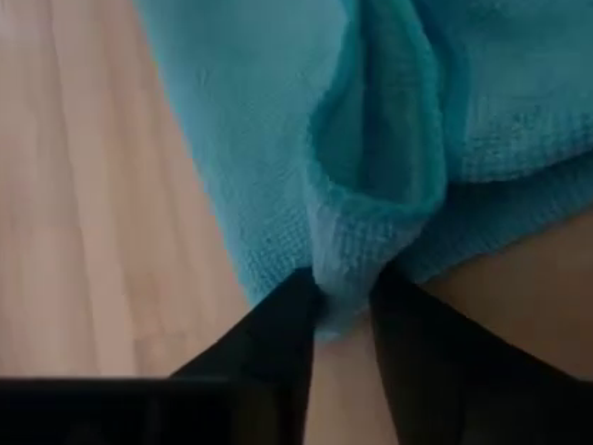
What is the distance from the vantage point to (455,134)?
0.293 feet

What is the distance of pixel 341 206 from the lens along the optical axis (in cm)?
8.4

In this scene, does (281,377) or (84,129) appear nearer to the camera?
(281,377)

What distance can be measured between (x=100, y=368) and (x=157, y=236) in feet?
0.187

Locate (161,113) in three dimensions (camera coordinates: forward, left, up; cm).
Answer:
(15.5, 4.5, 3.6)

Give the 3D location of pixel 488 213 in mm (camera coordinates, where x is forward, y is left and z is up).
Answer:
(92, -39, 2)

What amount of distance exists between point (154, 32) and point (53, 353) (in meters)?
0.132

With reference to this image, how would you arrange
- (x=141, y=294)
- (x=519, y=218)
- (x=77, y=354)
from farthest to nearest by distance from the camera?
1. (x=77, y=354)
2. (x=141, y=294)
3. (x=519, y=218)

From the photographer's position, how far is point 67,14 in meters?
0.188

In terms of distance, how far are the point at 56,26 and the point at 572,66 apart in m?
0.195

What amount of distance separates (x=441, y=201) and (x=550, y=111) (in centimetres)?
2.5

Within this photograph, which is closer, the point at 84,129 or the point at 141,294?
the point at 141,294

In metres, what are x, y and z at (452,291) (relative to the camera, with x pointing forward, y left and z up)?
(0.099, -0.034, -0.015)

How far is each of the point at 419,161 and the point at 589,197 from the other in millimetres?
32

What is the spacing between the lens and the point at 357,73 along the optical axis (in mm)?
102

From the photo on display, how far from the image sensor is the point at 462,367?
0.204 ft

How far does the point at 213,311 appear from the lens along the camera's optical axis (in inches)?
5.50

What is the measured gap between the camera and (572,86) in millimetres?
81

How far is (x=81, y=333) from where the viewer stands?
0.177m

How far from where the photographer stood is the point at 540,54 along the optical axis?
0.278 feet

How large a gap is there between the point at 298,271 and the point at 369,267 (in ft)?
0.062

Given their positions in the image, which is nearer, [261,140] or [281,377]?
[281,377]

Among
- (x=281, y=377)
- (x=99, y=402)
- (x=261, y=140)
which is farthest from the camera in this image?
(x=261, y=140)
